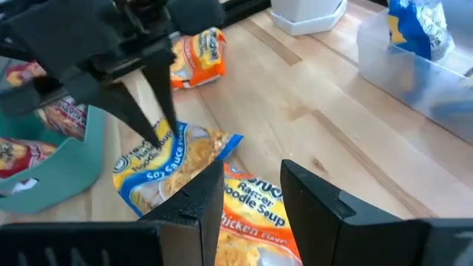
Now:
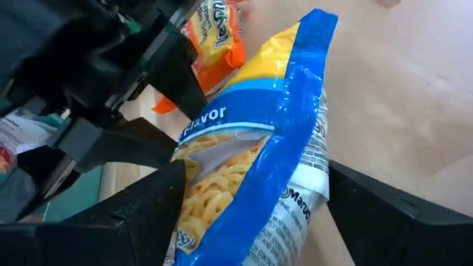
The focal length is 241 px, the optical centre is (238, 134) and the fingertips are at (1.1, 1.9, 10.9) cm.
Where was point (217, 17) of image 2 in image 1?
[212, 46]
